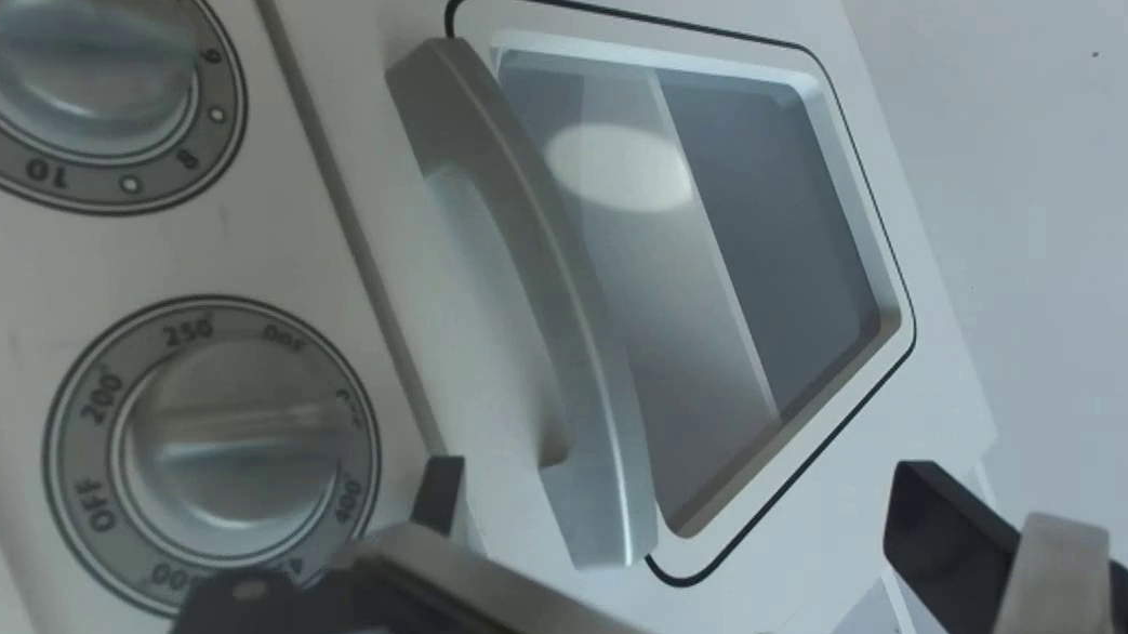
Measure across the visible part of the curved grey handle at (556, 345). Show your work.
Actual size ≈ 12.2 cm
Opposite edges: (438, 39), (639, 558)
Size in pixels = √((639 − 438)² + (558 − 39)²) = 557 px
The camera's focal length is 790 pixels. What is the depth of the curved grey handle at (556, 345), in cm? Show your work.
Depth = focal length × actual size ÷ size in pixels = 790 × 12.2 ÷ 557 = 17.3 cm
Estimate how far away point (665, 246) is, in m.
0.26
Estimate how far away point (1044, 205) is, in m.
0.39
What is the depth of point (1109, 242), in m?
0.37
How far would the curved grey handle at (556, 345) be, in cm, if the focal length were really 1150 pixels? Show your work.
Depth = focal length × actual size ÷ size in pixels = 1150 × 12.2 ÷ 557 = 25.2 cm
